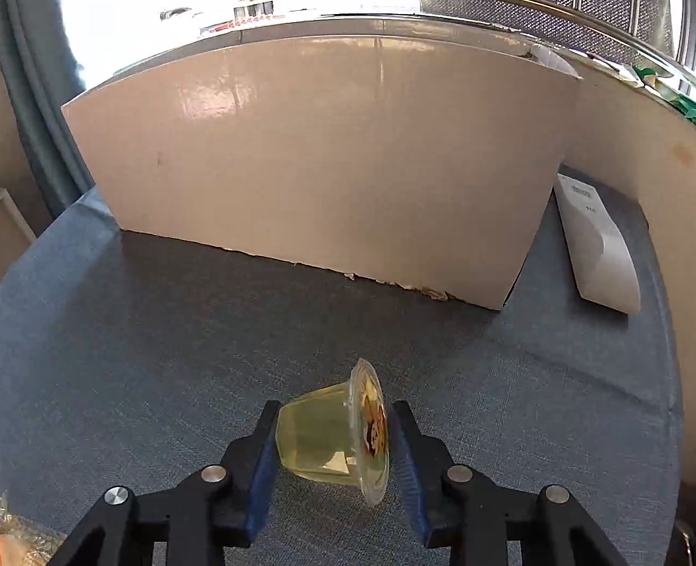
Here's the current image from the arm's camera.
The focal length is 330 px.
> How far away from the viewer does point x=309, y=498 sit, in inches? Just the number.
4.1
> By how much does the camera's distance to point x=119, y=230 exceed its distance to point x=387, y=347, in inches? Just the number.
3.1
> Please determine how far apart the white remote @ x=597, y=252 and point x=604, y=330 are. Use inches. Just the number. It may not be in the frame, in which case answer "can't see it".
1.8
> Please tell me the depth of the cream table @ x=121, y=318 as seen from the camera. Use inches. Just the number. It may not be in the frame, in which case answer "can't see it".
can't see it
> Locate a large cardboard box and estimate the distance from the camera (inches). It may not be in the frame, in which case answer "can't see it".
x=329, y=163, 5.1 inches
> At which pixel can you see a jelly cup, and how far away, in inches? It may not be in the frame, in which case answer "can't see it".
x=335, y=442, 3.7 inches
